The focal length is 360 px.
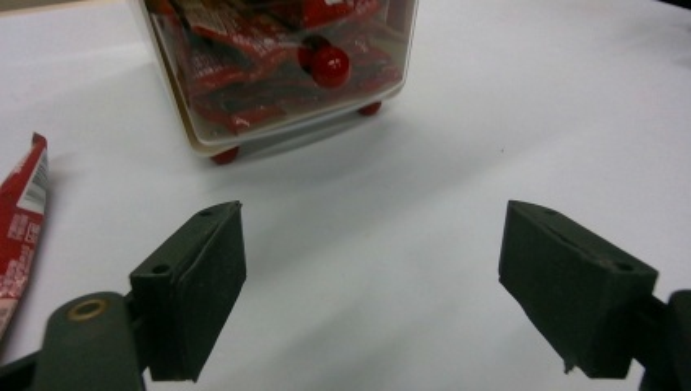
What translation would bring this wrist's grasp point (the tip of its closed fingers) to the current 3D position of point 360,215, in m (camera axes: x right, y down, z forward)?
(-0.002, 0.002, 0.053)

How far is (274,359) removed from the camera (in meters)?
0.121

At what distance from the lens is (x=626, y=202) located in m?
0.177

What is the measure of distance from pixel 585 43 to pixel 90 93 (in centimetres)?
39.6

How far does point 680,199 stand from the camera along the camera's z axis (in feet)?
0.591

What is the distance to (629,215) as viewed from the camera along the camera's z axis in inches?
6.73

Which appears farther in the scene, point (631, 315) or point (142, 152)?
point (142, 152)

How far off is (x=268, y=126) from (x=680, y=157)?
0.768 feet

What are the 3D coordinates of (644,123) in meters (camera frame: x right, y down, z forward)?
(0.193, -0.047, 0.227)

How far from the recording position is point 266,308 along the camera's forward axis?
0.134 meters

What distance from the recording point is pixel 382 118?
8.73 inches

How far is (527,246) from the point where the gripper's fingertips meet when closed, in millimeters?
45

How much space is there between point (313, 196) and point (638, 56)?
0.310m

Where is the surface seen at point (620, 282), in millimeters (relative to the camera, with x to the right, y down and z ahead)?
(49, 15, 63)

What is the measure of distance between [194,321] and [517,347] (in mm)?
111

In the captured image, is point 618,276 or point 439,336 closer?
point 618,276

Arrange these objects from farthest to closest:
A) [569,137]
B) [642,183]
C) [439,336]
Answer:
[569,137] → [642,183] → [439,336]

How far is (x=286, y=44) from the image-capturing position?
153mm

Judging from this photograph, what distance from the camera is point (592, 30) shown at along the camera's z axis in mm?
331

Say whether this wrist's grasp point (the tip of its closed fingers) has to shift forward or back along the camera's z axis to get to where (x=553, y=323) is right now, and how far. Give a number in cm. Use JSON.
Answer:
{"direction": "back", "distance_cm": 3.7}

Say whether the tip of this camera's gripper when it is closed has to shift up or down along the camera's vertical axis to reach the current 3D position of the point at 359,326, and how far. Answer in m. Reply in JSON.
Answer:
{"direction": "down", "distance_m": 0.041}

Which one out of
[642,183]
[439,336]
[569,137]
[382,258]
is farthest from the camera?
[569,137]

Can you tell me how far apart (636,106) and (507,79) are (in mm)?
85

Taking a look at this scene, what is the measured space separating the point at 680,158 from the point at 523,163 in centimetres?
9.5

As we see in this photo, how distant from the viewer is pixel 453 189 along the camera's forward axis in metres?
0.180

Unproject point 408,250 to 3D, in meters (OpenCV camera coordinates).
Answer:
(0.027, 0.023, 0.154)

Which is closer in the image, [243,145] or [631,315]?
[631,315]
